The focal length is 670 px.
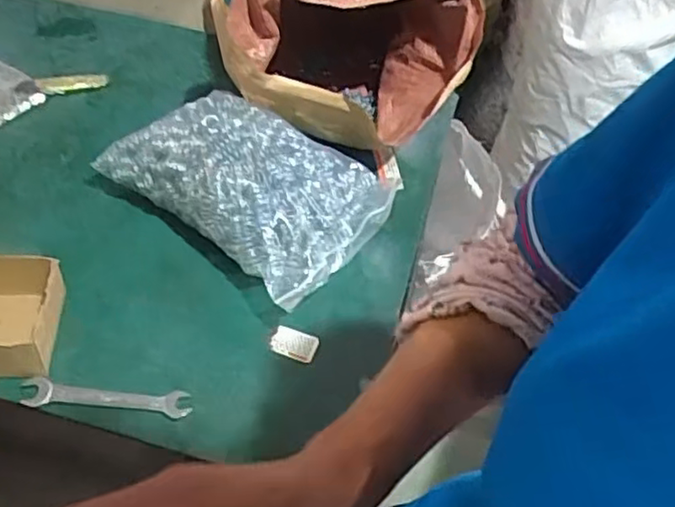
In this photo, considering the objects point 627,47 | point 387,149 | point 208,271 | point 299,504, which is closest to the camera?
point 299,504

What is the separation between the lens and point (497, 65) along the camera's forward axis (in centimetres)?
229.2

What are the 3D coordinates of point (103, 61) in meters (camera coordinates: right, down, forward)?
(-0.284, -0.233, 0.819)

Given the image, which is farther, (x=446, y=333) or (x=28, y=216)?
(x=28, y=216)

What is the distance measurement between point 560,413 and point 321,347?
42.3 cm

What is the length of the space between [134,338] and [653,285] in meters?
0.487

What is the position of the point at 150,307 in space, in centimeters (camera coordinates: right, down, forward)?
(-17.5, 5.1, 62.9)

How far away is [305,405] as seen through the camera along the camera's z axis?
593 mm

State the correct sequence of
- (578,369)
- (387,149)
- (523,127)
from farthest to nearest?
(523,127), (387,149), (578,369)

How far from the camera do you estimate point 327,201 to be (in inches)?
26.06

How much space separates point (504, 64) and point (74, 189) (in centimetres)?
184.0

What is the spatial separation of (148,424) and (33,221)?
0.829 ft

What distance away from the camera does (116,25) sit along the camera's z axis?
856 mm

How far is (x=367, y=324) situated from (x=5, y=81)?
0.487 m

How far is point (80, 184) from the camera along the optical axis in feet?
2.315

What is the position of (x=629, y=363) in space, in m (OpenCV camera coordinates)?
(0.085, 0.032, 0.195)

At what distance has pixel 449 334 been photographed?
33.3 cm

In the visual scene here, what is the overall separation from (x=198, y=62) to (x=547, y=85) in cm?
98.4

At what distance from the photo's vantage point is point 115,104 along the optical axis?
0.778 m

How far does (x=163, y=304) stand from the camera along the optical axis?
0.632m

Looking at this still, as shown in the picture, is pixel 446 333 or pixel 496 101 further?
pixel 496 101

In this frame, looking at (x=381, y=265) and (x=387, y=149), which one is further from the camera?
(x=387, y=149)

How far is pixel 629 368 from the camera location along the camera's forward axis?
0.195m
